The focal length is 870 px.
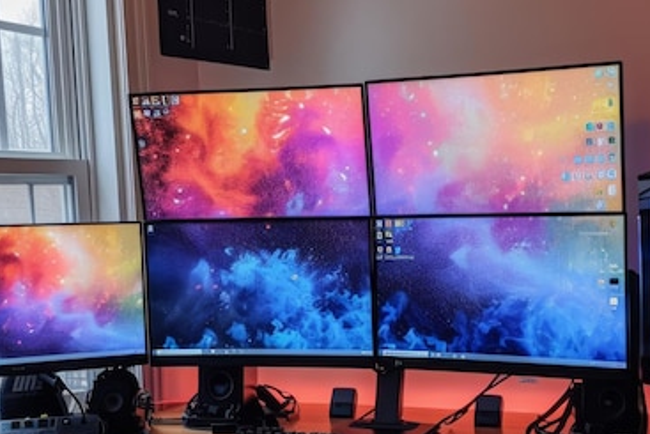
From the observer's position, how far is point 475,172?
1.84 meters

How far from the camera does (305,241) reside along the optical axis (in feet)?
6.23

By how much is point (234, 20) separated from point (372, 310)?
3.10 ft

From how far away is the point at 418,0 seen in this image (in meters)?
2.16

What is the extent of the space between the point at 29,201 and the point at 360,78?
881 millimetres

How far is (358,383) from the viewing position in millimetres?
2219

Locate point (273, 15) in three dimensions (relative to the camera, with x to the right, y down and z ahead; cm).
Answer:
(-14, -54, 238)

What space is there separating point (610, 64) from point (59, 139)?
1.37 m

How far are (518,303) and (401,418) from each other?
40 centimetres

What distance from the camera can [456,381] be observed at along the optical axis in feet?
6.87

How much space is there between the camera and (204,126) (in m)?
2.03

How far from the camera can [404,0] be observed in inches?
86.0

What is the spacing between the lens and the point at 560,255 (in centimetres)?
166

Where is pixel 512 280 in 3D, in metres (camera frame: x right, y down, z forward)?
(0.37, 0.13, 1.70)

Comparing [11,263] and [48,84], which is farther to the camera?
[48,84]

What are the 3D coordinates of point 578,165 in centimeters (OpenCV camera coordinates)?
(51, -10, 173)

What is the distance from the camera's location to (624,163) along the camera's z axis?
1708 millimetres

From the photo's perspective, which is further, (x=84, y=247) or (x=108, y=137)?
(x=108, y=137)

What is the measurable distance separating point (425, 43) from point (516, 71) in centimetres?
43

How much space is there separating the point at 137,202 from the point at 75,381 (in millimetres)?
491
